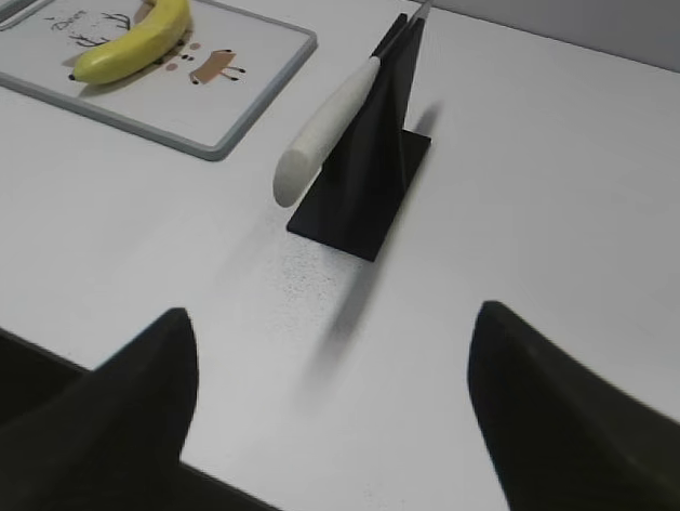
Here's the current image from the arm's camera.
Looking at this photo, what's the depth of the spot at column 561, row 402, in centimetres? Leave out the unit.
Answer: 8.1
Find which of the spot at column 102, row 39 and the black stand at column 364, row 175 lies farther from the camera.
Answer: spot at column 102, row 39
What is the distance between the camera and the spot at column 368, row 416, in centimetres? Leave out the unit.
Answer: 35.2
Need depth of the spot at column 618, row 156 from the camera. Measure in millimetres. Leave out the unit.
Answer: 504
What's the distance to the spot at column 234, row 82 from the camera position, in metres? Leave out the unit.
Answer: 0.535
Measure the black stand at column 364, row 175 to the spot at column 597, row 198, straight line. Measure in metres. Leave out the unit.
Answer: 0.219
